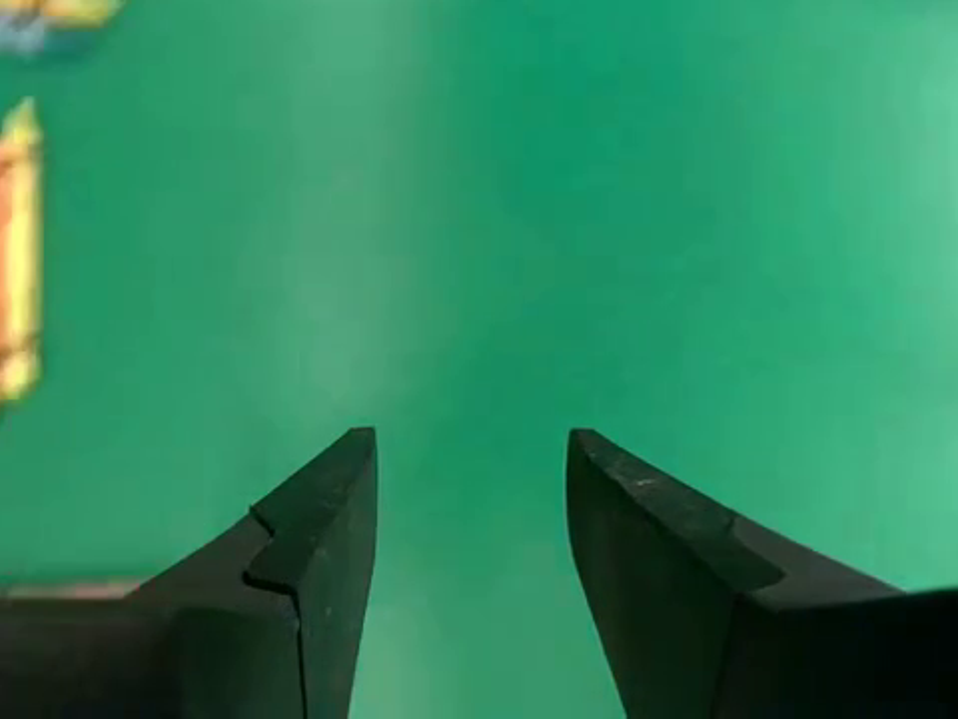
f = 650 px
finger alignment to the yellow crayon near (20,132)	14 centimetres left, 5 centimetres up
end effector approach offset of the yellow crayon near (20,132)	12 centimetres
